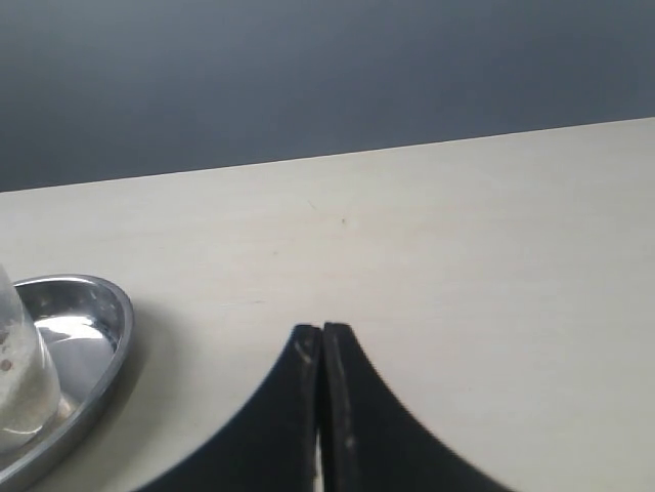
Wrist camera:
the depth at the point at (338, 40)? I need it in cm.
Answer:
74.9 cm.
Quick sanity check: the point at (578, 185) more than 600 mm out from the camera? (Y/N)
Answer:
N.
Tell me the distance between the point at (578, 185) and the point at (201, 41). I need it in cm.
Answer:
55.9 cm.
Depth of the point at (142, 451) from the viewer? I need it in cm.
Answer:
30.2 cm.
